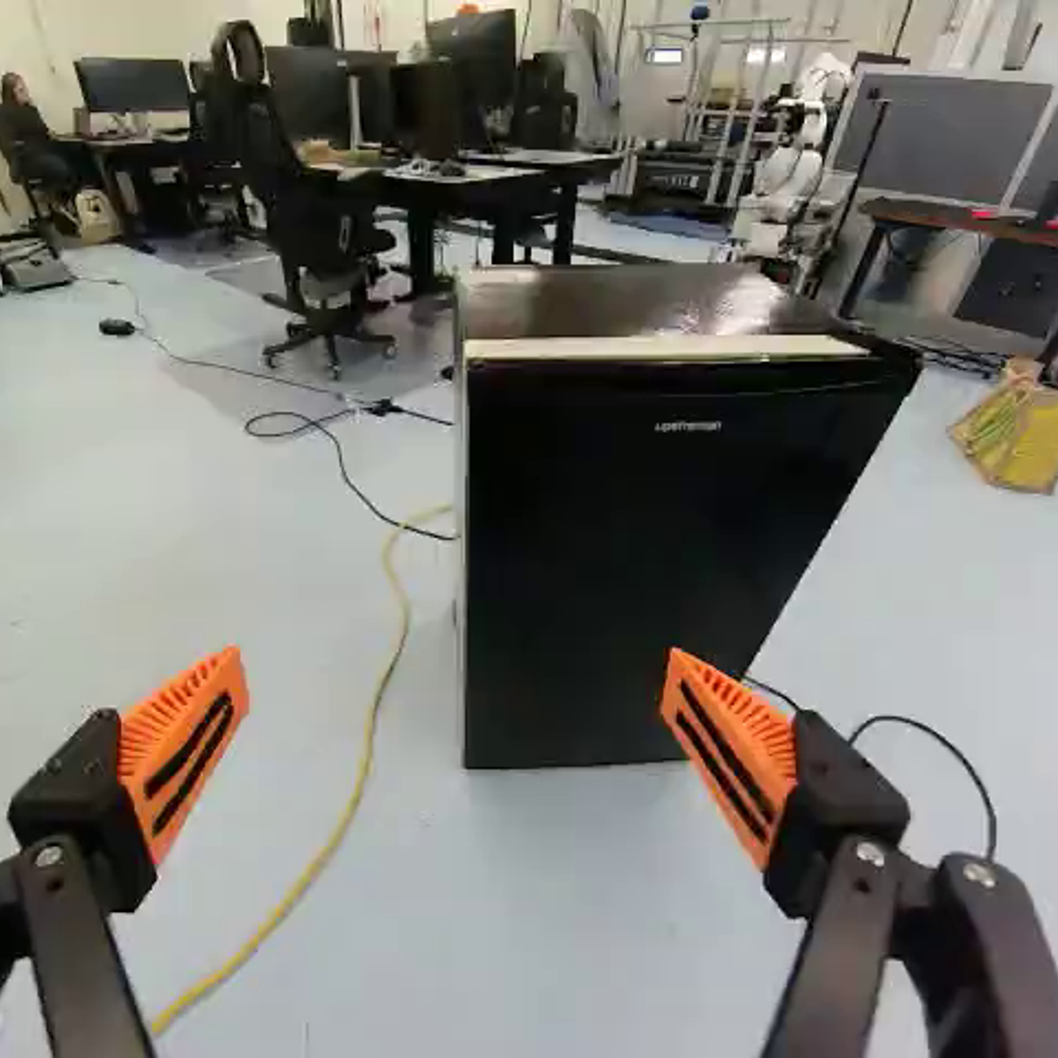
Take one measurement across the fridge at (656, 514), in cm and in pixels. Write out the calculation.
True size: about 45.0 cm
Endpoints: (462, 517), (837, 513)
Size in pixels = sqrt((837 - 462)^2 + (517 - 513)^2) = 375 px
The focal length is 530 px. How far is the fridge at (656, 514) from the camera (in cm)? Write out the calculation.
Depth = focal length * true size / size in pixels = 530 * 45.0 / 375 = 63.6 cm
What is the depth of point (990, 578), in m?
1.41
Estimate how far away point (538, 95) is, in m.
2.31
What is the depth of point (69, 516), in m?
1.63
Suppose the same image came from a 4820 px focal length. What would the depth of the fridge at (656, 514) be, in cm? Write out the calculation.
Depth = focal length * true size / size in pixels = 4820 * 45.0 / 375 = 578.4 cm
